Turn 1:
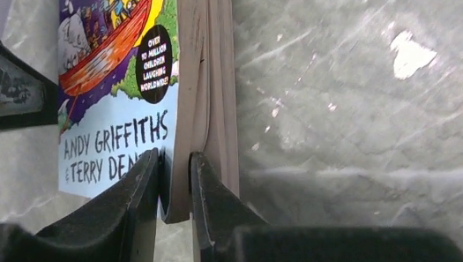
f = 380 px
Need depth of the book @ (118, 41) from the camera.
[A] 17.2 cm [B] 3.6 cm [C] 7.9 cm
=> [A] 17.2 cm
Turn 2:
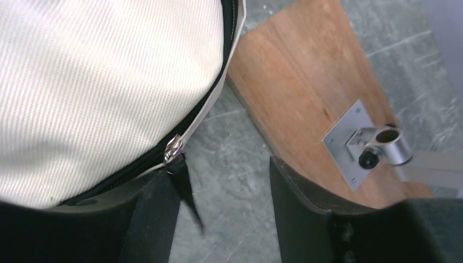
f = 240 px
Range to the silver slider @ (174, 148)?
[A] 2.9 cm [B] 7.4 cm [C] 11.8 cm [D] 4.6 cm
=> [C] 11.8 cm
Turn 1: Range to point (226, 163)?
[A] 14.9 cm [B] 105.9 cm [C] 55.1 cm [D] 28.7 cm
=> [A] 14.9 cm
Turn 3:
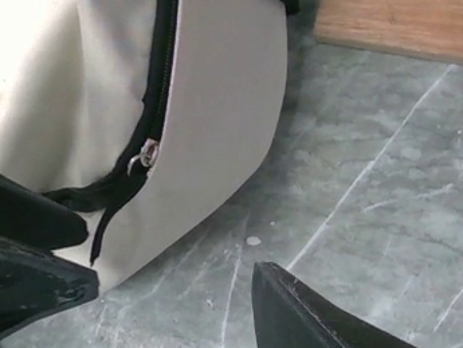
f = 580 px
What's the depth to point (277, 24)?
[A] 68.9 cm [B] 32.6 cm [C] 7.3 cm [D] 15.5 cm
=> [B] 32.6 cm
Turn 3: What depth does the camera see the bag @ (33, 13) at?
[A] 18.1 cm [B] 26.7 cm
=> [B] 26.7 cm
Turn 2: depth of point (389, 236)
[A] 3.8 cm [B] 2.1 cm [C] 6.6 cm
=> [A] 3.8 cm
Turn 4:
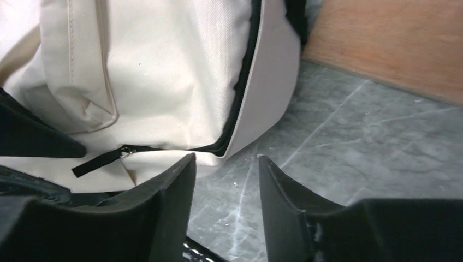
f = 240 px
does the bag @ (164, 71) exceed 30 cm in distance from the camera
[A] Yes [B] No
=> [B] No
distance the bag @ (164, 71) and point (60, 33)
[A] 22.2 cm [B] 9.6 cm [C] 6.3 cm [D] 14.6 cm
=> [B] 9.6 cm
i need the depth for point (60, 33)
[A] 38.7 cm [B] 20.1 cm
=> [B] 20.1 cm
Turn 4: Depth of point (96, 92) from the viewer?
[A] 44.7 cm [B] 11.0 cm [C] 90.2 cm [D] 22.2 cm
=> [D] 22.2 cm
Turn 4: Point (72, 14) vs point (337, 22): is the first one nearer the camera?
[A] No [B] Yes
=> [B] Yes
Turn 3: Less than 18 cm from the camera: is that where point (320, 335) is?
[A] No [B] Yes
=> [B] Yes
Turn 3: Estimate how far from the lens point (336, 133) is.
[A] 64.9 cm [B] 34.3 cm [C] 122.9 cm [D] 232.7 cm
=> [B] 34.3 cm
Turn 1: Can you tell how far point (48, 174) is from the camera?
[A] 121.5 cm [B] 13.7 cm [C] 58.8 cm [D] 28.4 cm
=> [D] 28.4 cm
